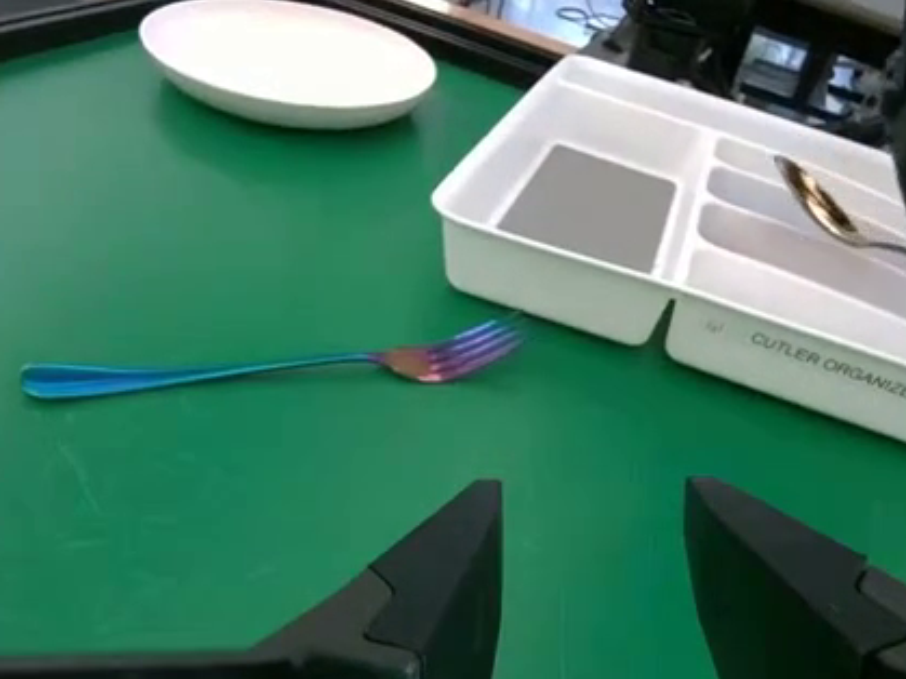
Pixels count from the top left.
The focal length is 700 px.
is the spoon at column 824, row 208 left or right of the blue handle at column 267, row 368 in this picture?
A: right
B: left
A

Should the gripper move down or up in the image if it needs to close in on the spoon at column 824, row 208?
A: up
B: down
A

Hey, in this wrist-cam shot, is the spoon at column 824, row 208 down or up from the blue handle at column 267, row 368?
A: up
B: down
A

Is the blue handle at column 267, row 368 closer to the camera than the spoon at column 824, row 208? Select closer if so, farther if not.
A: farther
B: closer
B

